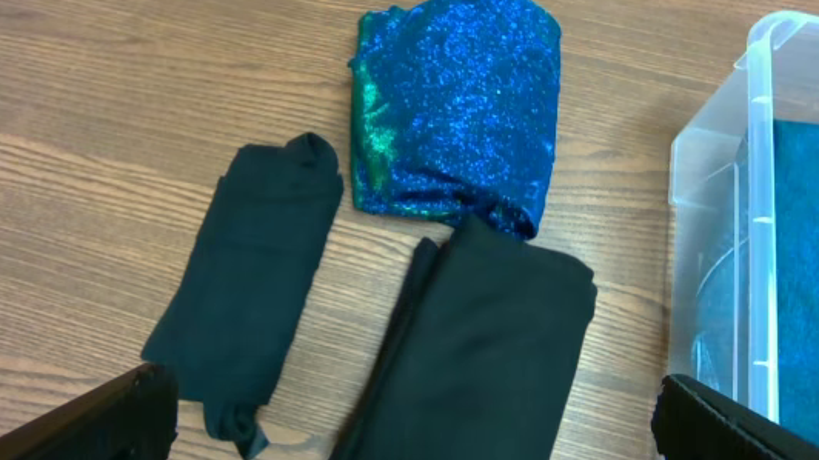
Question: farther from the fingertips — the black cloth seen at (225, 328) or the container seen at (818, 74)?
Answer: the container

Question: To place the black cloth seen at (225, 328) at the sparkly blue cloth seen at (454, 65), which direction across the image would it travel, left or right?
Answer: right

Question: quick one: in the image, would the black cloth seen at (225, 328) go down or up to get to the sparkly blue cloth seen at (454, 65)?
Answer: up

